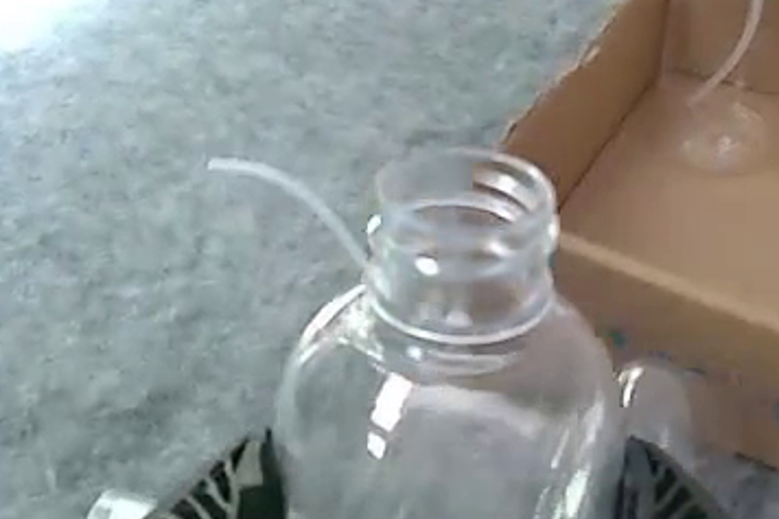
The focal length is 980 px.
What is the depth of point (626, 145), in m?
0.40
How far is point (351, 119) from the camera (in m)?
0.41
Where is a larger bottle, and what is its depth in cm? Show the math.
Position in the image: (449, 414)
Opposite edges: (285, 471), (615, 471)
Span in pixels = 615 − 285 = 330 px
Actual span ≈ 4.3 cm
Distance from the camera = focal length × actual span ÷ span in pixels = 980 × 4.3 ÷ 330 = 12.8 cm
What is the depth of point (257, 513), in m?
0.12
